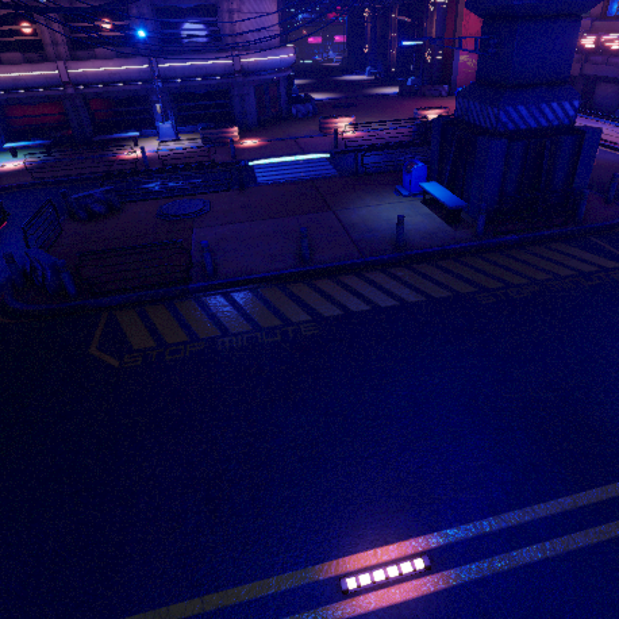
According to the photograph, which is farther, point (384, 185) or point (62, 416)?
point (384, 185)

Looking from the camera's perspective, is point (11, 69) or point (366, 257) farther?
point (11, 69)

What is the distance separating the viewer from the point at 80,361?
9.89 metres

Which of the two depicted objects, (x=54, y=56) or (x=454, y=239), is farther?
(x=54, y=56)

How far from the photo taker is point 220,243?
45.6 ft

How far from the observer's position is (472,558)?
19.8 feet

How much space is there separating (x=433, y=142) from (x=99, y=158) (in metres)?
18.2

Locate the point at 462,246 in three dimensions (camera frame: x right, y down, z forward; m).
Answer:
(4.67, -1.94, 12.82)

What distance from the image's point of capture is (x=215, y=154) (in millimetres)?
23101

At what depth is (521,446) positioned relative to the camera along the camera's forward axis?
7331 mm

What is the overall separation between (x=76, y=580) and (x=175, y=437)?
91.8 inches

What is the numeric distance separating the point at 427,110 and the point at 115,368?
987 inches

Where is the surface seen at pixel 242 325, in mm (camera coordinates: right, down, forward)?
(-1596, 326, 10594)

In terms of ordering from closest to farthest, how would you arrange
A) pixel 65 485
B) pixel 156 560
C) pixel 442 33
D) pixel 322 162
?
pixel 156 560
pixel 65 485
pixel 322 162
pixel 442 33

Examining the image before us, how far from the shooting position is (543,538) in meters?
6.15

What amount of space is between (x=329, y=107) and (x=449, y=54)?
11.6 m

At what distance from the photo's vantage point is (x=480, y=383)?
8.53m

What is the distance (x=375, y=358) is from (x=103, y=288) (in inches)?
303

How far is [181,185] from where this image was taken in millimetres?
19592

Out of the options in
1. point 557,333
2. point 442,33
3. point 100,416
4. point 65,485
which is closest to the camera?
point 65,485

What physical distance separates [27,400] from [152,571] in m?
4.76

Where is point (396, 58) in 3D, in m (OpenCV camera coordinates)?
(9.17, -26.38, 42.68)

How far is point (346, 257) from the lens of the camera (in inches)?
498
